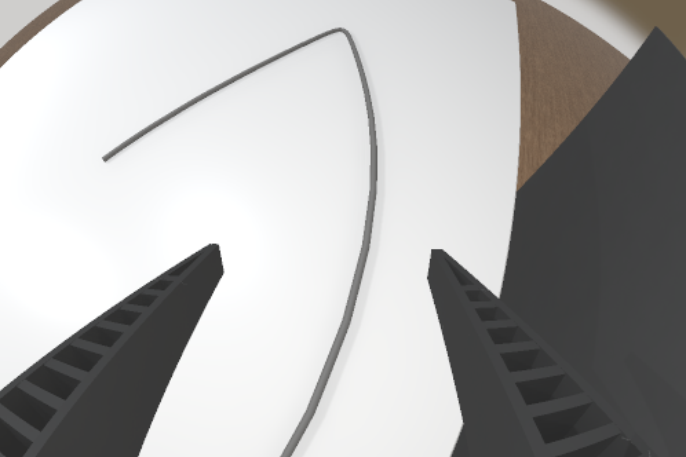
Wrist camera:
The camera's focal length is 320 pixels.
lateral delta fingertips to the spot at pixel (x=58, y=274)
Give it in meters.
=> Left 0.211 m.
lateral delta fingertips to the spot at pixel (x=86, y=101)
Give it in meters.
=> Left 0.282 m.
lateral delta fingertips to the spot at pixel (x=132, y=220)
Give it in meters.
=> Left 0.149 m.
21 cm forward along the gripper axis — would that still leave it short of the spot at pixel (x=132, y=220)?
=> Nope.
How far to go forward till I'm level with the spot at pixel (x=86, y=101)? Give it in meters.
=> About 0.183 m.
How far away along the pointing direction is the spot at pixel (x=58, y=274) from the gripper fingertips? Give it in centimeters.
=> About 4.3 cm.
